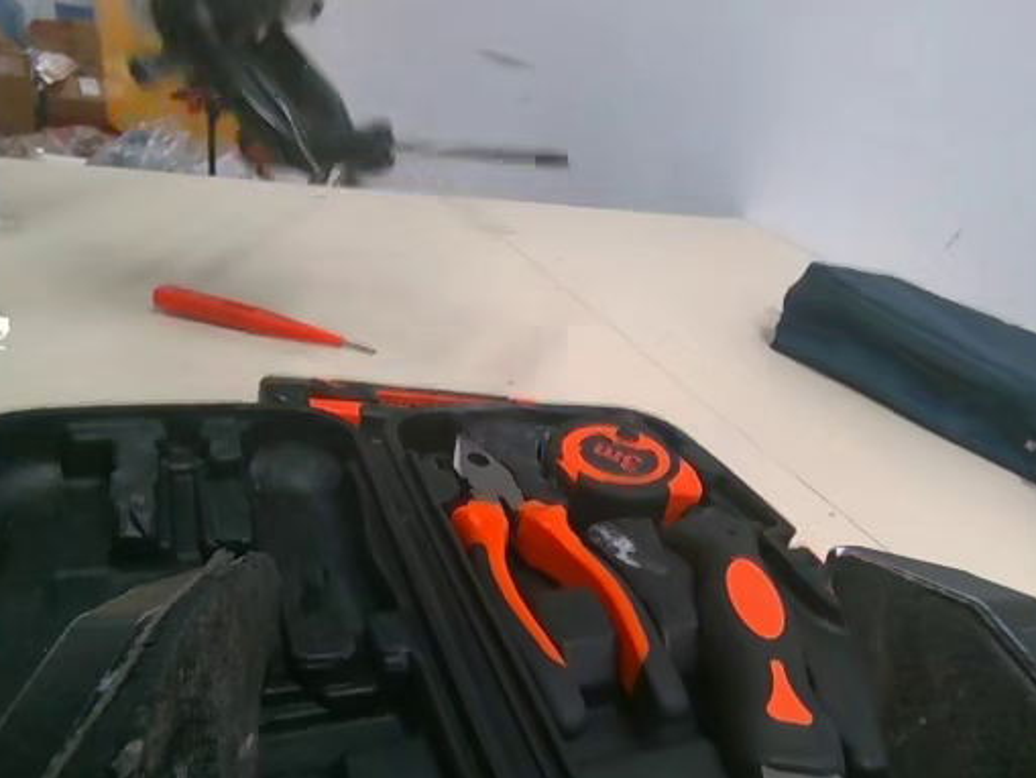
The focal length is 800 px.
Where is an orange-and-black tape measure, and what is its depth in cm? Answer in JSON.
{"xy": [617, 469], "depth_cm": 31.9}
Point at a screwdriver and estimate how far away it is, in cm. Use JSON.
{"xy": [174, 300], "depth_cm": 42.9}
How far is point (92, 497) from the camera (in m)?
0.28
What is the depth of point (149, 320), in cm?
41.8
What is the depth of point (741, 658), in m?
0.23
